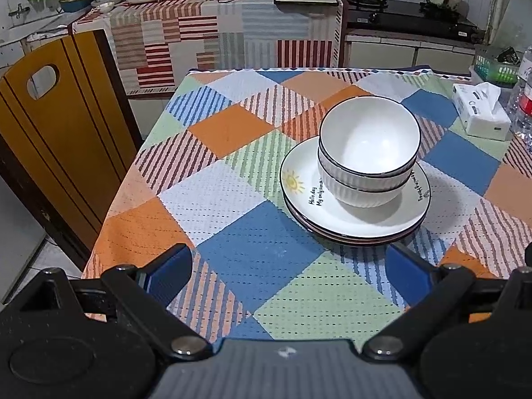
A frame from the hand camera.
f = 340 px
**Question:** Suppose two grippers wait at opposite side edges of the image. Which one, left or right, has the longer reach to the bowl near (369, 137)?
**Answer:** Left

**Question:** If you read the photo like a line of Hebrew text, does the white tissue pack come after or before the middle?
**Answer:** Before

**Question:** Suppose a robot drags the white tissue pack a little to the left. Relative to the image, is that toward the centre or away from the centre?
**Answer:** Toward the centre

